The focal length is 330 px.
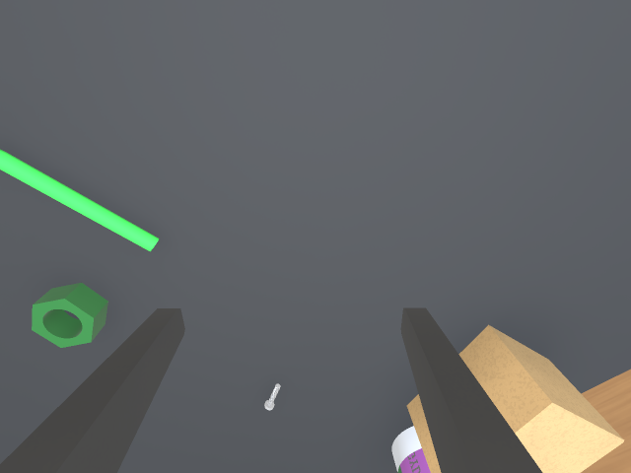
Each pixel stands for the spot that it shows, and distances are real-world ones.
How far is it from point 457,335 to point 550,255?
0.210 feet

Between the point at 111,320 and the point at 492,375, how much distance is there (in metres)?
0.197

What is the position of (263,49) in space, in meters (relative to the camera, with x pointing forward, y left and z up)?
(0.125, 0.019, 0.070)

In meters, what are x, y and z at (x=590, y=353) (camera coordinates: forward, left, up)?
(0.202, -0.167, -0.071)

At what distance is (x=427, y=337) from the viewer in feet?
0.297

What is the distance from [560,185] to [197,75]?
0.166 m

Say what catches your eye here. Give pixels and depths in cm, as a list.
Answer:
- bolt [270, 402]: 19.7 cm
- box [530, 406]: 14.8 cm
- nut [66, 324]: 16.4 cm

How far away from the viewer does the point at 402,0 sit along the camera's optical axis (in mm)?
122

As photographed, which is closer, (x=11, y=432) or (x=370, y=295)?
(x=370, y=295)

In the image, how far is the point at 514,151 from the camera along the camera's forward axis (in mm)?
148

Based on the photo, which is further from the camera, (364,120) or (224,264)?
(224,264)

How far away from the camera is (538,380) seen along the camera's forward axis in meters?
0.155

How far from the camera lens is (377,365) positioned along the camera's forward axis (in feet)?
0.641

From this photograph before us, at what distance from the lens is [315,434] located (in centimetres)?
21.7

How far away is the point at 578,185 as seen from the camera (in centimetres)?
15.6

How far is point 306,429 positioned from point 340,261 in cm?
12.3

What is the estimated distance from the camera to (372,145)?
0.468 ft

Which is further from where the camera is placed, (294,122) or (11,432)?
(11,432)
